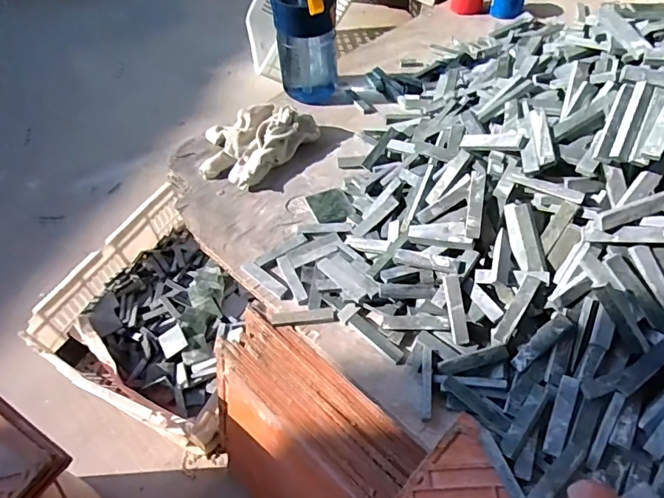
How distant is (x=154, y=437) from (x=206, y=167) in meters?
0.540

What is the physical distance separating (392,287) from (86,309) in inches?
25.13

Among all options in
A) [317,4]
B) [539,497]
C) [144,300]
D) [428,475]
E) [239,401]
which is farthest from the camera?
[144,300]

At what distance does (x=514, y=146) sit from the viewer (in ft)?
1.368

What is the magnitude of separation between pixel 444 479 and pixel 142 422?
62.6cm

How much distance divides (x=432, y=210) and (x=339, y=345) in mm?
161

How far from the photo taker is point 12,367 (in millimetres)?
798

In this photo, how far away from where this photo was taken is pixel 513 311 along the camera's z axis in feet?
1.355

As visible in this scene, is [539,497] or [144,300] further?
[144,300]

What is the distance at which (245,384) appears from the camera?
63.1 centimetres

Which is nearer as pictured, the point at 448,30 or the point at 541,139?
the point at 541,139

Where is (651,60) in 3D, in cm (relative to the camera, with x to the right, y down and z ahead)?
(25.4, -15.0, 37.9)

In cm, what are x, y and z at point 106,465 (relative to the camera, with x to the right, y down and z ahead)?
(-41.3, 39.8, 87.2)

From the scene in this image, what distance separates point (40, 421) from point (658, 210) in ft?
3.153

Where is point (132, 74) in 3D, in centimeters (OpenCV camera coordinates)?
(-68.6, -60.0, 163.8)

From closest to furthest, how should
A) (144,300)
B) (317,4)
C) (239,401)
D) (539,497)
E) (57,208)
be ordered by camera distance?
(539,497)
(317,4)
(239,401)
(144,300)
(57,208)

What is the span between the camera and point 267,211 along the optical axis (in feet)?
1.820

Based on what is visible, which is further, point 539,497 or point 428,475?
point 428,475

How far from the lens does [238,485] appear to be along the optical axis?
2.627 ft

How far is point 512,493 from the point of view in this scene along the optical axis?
0.369 metres

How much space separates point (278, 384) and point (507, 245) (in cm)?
35.1

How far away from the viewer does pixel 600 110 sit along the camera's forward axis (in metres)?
0.397

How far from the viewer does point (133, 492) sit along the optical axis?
0.798 metres
